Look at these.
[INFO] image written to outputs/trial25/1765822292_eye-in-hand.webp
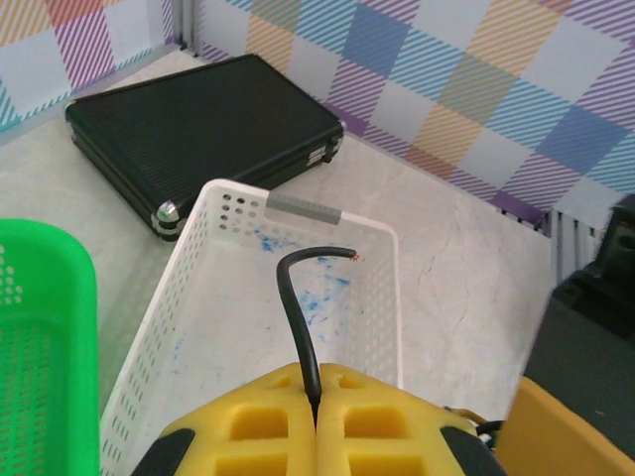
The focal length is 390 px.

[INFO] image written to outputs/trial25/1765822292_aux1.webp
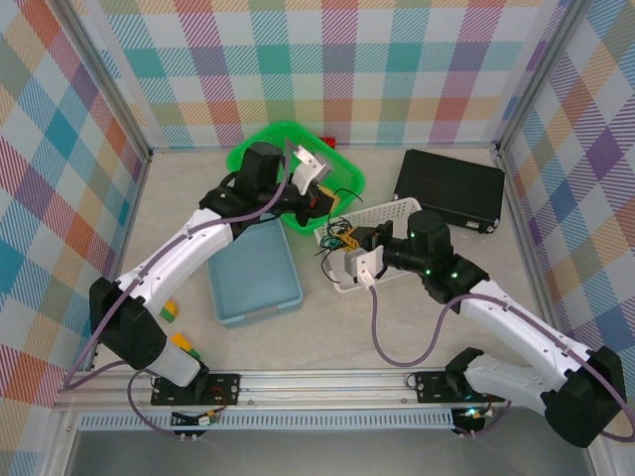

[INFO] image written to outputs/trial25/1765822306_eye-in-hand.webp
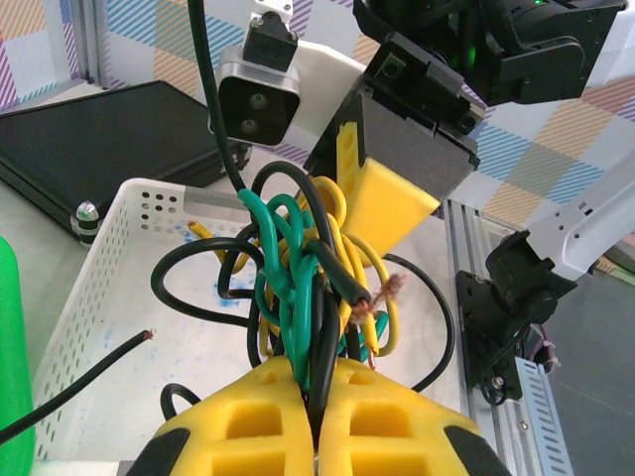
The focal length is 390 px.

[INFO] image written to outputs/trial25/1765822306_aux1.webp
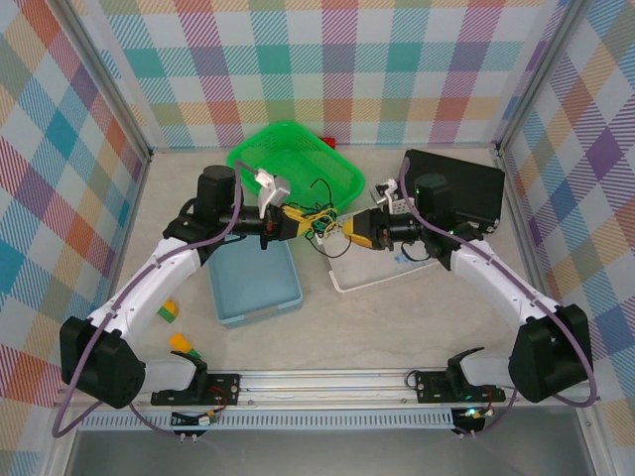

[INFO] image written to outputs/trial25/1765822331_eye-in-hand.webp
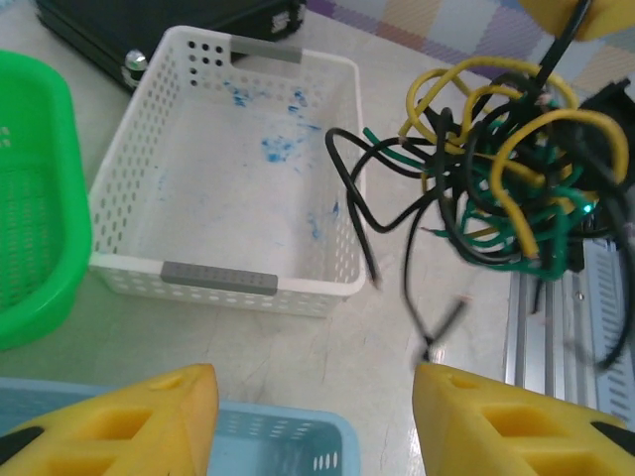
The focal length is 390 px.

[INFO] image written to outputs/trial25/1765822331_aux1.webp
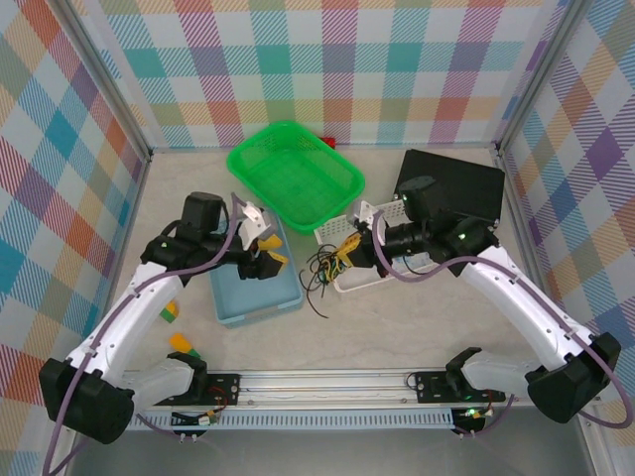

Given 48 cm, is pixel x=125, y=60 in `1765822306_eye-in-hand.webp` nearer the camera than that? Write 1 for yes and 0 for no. 0
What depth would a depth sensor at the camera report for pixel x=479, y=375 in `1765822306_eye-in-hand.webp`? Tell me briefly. Around 47 cm.
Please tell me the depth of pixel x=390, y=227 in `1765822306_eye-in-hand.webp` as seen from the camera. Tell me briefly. 15 cm from the camera.
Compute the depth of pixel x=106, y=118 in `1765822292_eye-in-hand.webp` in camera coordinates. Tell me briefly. 44 cm from the camera.
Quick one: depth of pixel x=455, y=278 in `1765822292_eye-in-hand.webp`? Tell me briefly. About 52 cm from the camera.
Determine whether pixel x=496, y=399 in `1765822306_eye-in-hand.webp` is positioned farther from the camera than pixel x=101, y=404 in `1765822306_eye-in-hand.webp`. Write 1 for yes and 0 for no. 1
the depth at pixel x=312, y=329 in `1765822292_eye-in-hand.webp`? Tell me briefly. It's roughly 42 cm from the lens.
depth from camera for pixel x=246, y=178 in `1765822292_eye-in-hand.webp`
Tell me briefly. About 45 cm.
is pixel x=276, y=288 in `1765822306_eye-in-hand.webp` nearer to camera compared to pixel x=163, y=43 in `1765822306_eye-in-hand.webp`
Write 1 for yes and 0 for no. 1
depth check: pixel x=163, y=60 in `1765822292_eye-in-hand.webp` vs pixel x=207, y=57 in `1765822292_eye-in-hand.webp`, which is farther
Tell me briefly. Pixel x=207, y=57 in `1765822292_eye-in-hand.webp`.
